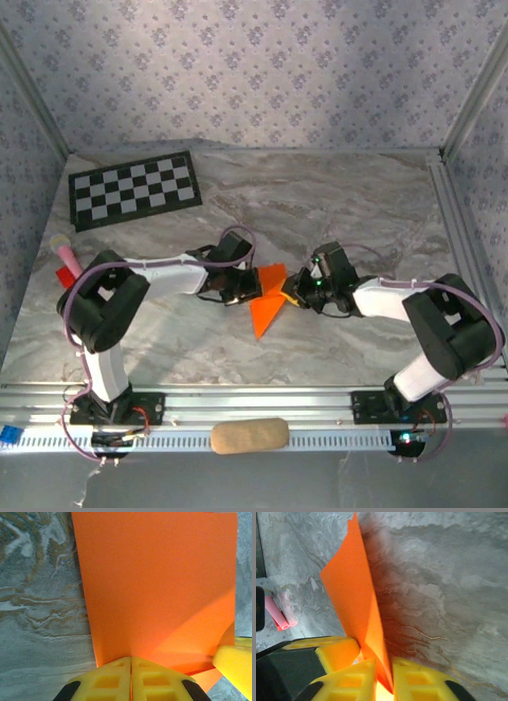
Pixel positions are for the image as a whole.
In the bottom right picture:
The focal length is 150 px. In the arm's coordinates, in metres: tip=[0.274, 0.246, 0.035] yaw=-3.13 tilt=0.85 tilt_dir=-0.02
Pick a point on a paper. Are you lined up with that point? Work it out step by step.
Paper: pixel (355, 590)
Spot straight below the gripper: (405, 650)
Error right in the image ≈ -0.051 m
Error up in the image ≈ 0.033 m
Image right, in the arm's axes = (cos(yaw), sin(yaw)) = (cos(-3.13), sin(-3.13)) = (-1.000, -0.012)
Image up, in the arm's axes = (-sin(yaw), cos(yaw)) = (0.012, -1.000)
Move = error right × image right + error up × image up = -0.051 × (-1.000, -0.012) + 0.033 × (0.012, -1.000) = (0.051, -0.032) m
Goal = tip + move = (0.274, 0.246) + (0.051, -0.032) = (0.325, 0.214) m
Distance to move = √(0.051² + (-0.032)²) = 0.060 m
Lined up (within 0.02 m)? 0.060 ≥ 0.02, so no
